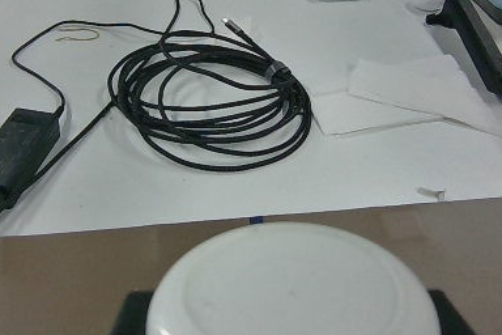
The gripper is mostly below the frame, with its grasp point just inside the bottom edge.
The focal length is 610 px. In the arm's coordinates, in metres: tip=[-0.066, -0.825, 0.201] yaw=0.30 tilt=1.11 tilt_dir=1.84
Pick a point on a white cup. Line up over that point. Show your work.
White cup: at (277, 317)
Where the gripper would land: (282, 319)
Gap right in the image ≈ -0.006 m
Gap up in the image ≈ -0.025 m
Image right, in the arm's axes = (cos(yaw), sin(yaw)) = (cos(0.30), sin(0.30)) = (0.955, 0.296)
Image up, in the arm's axes = (-sin(yaw), cos(yaw)) = (-0.296, 0.955)
Move = gap right × image right + gap up × image up = -0.006 × (0.955, 0.296) + (-0.025) × (-0.296, 0.955) = (0.002, -0.026) m
Target = tip + move = (-0.066, -0.825) + (0.002, -0.026) = (-0.064, -0.851) m
Distance to move = √(0.002² + (-0.026)²) = 0.026 m
Lined up before the move (within 0.02 m)? 0.026 ≥ 0.02, so no
